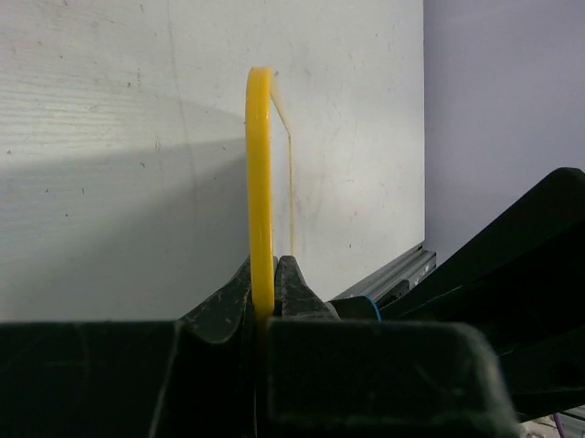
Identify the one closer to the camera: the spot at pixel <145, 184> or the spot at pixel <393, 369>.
The spot at pixel <393, 369>
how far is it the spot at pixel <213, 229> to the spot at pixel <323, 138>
Approximately 205 millimetres
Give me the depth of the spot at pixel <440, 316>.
Approximately 153 millimetres
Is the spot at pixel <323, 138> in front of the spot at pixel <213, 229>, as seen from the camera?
No
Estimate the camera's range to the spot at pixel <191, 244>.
Approximately 297 millimetres
